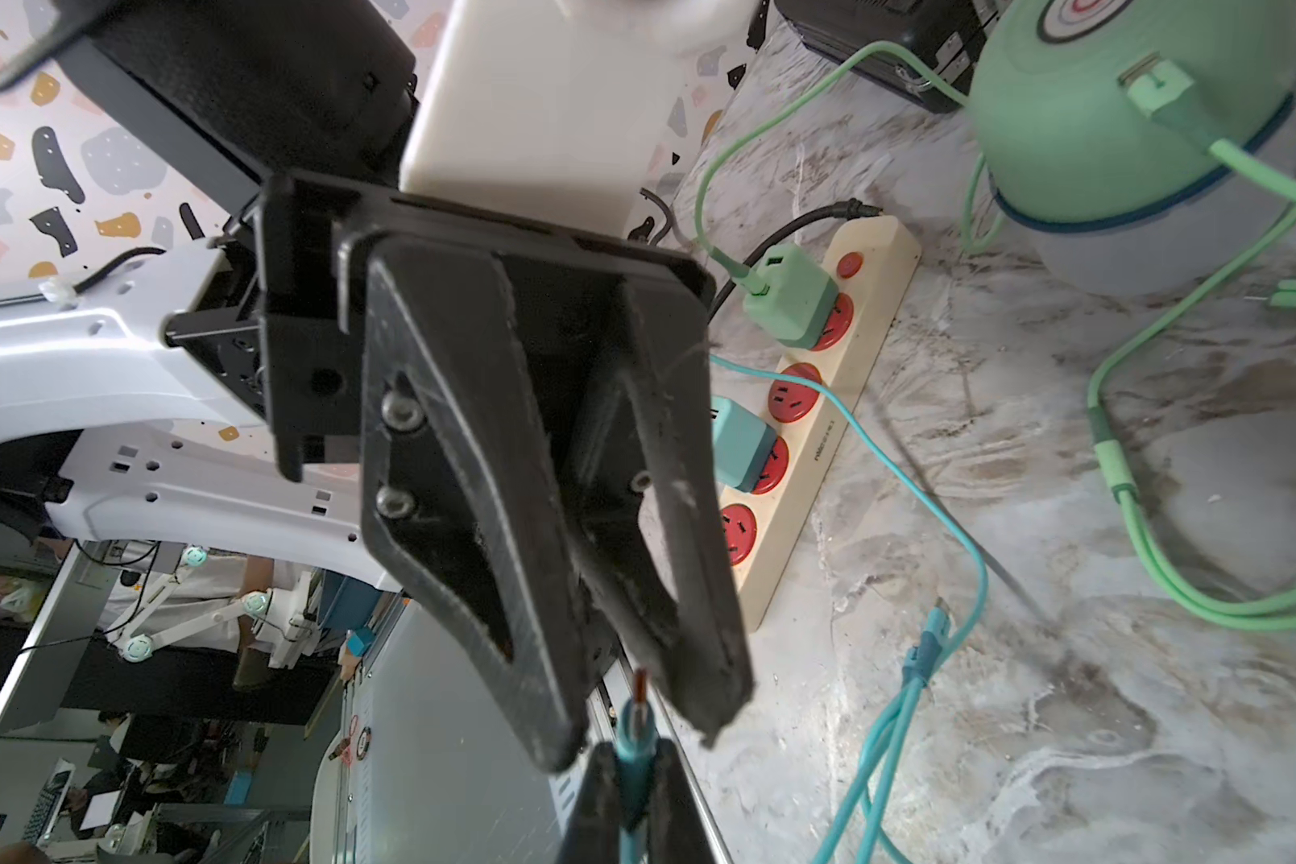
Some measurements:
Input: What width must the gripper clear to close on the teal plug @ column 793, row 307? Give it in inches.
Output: 2.1 inches.
